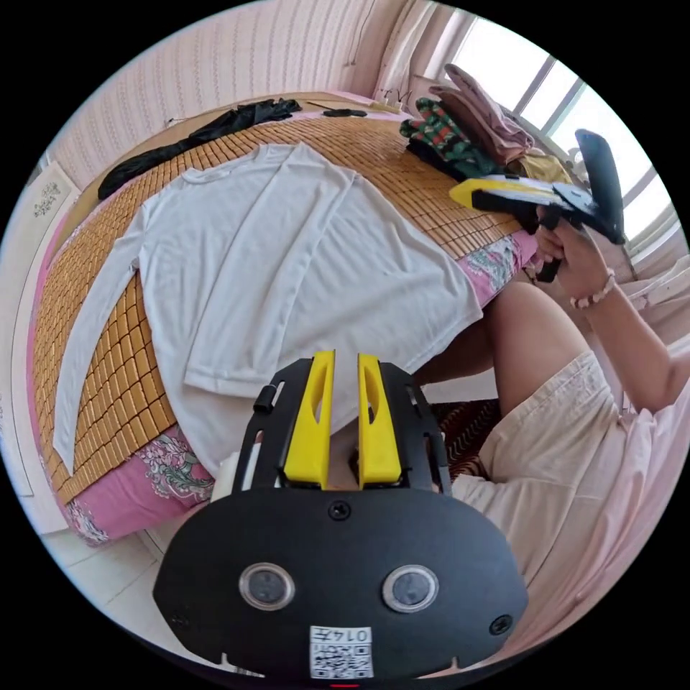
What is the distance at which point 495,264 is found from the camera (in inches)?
16.38

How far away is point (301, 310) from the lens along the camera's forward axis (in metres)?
0.280

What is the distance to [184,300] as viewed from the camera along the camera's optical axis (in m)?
0.253

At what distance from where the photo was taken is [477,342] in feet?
1.525

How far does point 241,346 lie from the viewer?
0.829ft

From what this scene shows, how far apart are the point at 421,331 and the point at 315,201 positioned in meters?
0.331

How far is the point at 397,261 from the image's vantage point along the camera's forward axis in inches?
13.09

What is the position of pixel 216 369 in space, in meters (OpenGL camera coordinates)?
(-0.174, -0.023, -0.237)

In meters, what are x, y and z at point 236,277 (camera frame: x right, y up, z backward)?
(-0.170, 0.115, -0.273)

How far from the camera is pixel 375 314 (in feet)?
0.991

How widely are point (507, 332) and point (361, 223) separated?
1.222 feet

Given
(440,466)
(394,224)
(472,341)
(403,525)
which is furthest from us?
(472,341)

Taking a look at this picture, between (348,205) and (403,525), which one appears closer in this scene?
(403,525)

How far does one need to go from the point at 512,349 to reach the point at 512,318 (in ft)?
0.251

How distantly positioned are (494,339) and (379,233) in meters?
0.340

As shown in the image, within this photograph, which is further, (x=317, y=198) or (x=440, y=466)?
(x=317, y=198)

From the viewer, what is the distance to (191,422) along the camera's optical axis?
218 mm

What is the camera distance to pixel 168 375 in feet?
0.727

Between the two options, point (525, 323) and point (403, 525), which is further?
point (525, 323)

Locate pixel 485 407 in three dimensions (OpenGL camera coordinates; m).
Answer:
(0.322, -0.130, -0.397)

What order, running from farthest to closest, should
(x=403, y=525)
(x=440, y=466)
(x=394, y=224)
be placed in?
(x=394, y=224), (x=440, y=466), (x=403, y=525)

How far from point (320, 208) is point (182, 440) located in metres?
0.456

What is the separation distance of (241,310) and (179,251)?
20.6 centimetres
